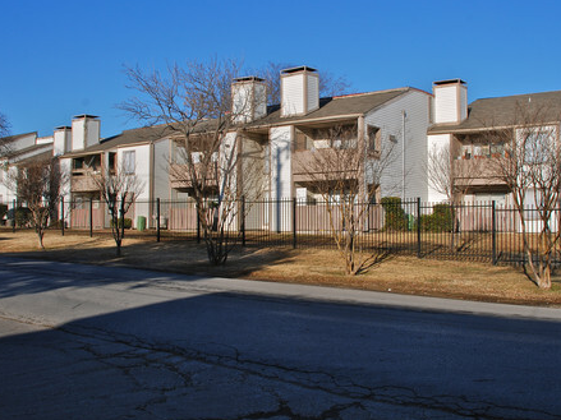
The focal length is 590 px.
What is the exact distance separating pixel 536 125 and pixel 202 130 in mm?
14365

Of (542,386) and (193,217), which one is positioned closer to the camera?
(542,386)

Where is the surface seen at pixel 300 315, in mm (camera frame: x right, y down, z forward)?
(355, 1823, 10145)

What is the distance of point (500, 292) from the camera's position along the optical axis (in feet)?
43.4

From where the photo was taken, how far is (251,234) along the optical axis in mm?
30561

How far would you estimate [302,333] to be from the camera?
8.57m

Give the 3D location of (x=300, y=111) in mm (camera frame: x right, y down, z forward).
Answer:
(1126, -5361, 32233)

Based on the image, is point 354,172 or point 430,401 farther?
point 354,172

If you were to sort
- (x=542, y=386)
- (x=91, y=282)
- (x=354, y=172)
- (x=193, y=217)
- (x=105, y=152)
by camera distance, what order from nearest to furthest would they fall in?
(x=542, y=386)
(x=91, y=282)
(x=354, y=172)
(x=193, y=217)
(x=105, y=152)

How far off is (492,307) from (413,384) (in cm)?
640

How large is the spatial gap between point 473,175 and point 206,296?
21244 mm

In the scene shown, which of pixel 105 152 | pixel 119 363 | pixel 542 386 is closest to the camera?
pixel 542 386

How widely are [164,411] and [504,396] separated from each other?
3.11 metres

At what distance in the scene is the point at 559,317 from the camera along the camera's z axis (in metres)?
10.2

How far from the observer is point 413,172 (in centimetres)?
3222

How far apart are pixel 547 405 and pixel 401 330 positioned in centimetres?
372

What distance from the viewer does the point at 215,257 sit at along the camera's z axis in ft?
63.4

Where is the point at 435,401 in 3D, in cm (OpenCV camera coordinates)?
(141, 175, 532)

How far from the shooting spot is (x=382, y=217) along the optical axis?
1162 inches

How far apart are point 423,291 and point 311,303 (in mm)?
3420

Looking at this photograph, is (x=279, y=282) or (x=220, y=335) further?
(x=279, y=282)

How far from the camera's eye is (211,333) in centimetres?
860

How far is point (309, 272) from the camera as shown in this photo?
1710 cm
